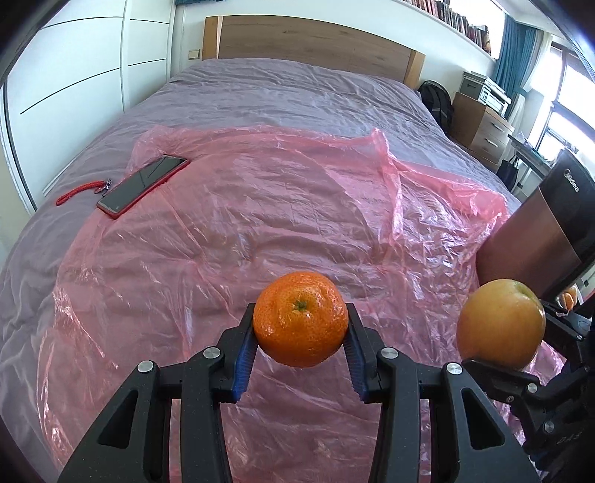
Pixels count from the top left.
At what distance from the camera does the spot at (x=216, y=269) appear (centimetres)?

19.2 cm

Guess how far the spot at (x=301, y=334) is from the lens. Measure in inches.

3.4 in

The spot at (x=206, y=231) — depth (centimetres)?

21.6 cm

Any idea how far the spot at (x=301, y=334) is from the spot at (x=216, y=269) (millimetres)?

130 mm

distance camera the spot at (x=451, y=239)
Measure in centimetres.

26.3 cm

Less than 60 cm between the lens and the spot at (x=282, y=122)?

yes

